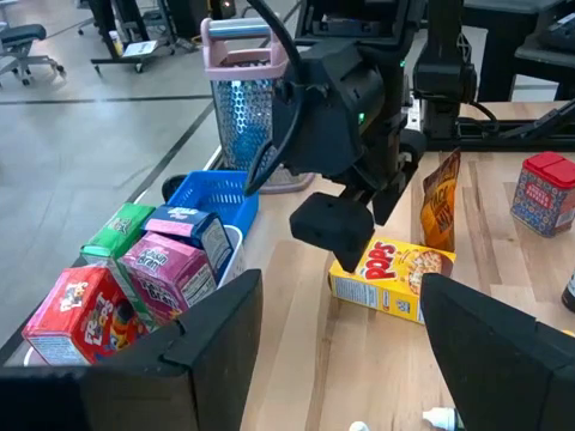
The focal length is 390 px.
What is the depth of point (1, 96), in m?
3.69
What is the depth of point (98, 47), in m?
4.38
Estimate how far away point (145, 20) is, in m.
4.09
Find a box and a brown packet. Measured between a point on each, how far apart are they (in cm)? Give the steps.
Box: at (382, 286), depth ≈ 39.8 cm
Brown packet: at (441, 180), depth ≈ 43.0 cm
Gap across the image ≈ 13.3 cm
Depth gap = 43.0 − 39.8 = 3.2 cm
Total distance = √(gap across the image² + depth gap²) = √(13.3² + 3.2²) = 13.7 cm
